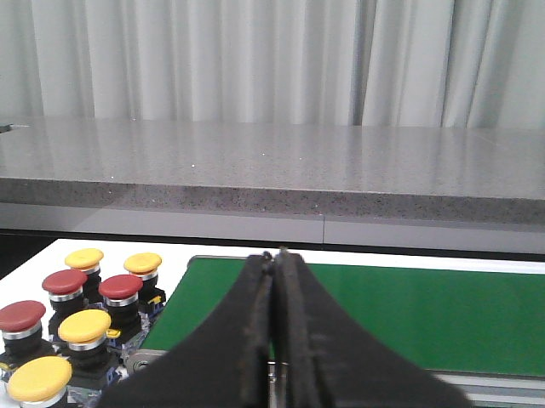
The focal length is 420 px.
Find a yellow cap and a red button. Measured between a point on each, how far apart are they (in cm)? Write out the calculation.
Yellow cap: at (83, 326), depth ~ 33.3 cm
Red button: at (20, 316), depth ~ 34.5 cm
Gap across the image ~ 5.7 cm
Depth gap = 34.5 - 33.3 = 1.2 cm
Distance = sqrt(gap across the image**2 + depth gap**2) = sqrt(5.7**2 + 1.2**2) = 5.8 cm
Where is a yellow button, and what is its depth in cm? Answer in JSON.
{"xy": [86, 258], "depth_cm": 44.3}
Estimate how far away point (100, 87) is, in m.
1.095
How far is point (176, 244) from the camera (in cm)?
65.2
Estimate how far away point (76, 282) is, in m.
0.398
